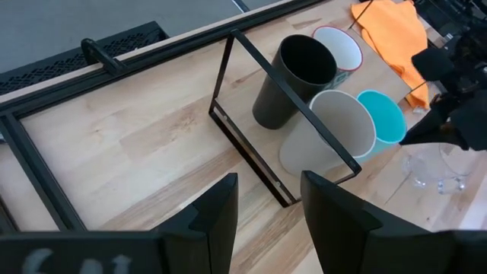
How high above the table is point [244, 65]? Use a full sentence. Point [244, 65] is 0.0 in above the table.
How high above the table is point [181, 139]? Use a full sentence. Relative to the table, the height of point [181, 139] is 0.0 in.
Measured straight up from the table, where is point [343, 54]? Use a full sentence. Measured up from the table, point [343, 54] is at 5.7 in.
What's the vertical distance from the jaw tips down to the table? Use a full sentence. The fingertips are 10.6 in off the table.
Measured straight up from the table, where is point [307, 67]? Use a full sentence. Point [307, 67] is 5.5 in above the table.
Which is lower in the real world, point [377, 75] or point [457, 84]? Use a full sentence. Of point [377, 75] and point [457, 84], point [377, 75] is lower.
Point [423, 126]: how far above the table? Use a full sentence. Measured up from the table, point [423, 126] is at 6.2 in.
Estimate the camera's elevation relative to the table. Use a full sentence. The camera is 14.5 in above the table.
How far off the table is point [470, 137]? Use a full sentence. Point [470, 137] is 8.1 in above the table.
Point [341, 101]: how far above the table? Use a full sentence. Point [341, 101] is 6.2 in above the table.
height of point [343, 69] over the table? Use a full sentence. Point [343, 69] is 5.7 in above the table.
